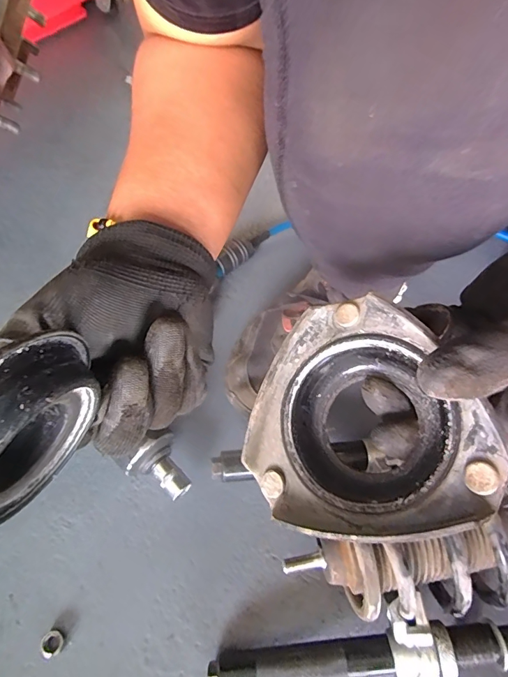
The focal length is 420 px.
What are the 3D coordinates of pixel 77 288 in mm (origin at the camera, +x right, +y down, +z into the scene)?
(-82, -23, 192)

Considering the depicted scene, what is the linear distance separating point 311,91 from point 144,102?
17.2 centimetres

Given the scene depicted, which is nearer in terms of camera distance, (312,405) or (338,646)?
(312,405)

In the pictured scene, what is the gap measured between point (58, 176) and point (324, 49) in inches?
25.27

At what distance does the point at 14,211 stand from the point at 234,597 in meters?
0.603

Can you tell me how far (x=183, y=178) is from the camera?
25.2cm

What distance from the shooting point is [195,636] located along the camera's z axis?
401 mm

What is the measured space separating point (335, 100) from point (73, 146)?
2.255 feet

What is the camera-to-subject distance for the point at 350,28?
13.3 centimetres

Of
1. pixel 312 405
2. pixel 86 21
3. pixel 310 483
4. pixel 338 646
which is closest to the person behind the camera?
pixel 310 483

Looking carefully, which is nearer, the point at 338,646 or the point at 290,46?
the point at 290,46

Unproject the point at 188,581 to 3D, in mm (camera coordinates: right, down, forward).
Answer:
(-66, 246, 421)

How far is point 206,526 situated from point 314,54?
0.433 metres

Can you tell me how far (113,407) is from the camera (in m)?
0.197

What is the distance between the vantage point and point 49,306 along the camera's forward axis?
0.613ft

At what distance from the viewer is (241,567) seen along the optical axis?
0.430 meters

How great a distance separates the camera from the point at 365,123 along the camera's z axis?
15.5 cm

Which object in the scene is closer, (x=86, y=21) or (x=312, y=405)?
(x=312, y=405)

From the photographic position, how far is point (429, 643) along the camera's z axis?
1.137ft

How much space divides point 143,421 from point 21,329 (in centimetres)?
6.9

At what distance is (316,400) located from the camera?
0.254 m

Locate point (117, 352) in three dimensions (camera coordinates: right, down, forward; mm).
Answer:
(-69, 7, 209)

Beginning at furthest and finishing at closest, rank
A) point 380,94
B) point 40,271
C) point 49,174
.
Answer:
point 49,174 > point 40,271 > point 380,94
